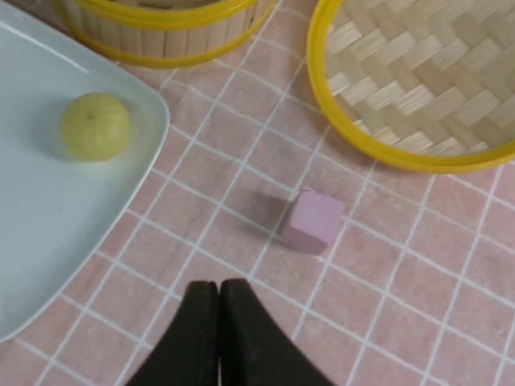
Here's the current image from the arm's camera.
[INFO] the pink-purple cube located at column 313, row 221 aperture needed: 3.9 cm
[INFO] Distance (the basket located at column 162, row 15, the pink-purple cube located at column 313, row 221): 20.1 cm
